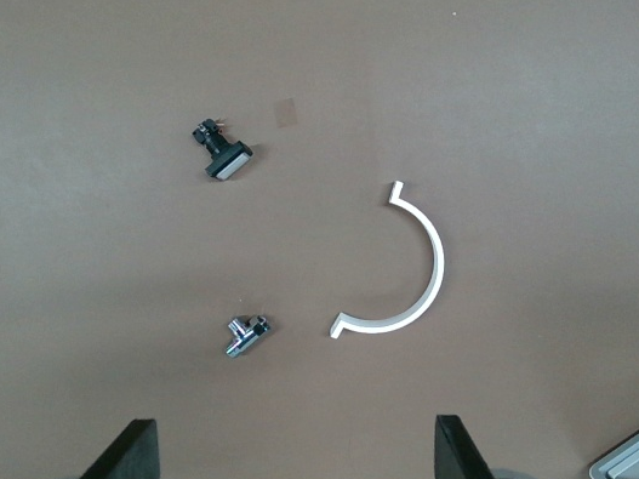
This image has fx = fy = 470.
closest between the surface at (x=130, y=451) and the surface at (x=494, y=420): The surface at (x=130, y=451).
distance between the surface at (x=349, y=440) and the surface at (x=494, y=420): 0.179 m.
d(the surface at (x=538, y=340), the surface at (x=237, y=131)): 0.430 m.
the surface at (x=513, y=26) depth value: 0.512 m.
measured depth of the surface at (x=538, y=340): 0.551 m.
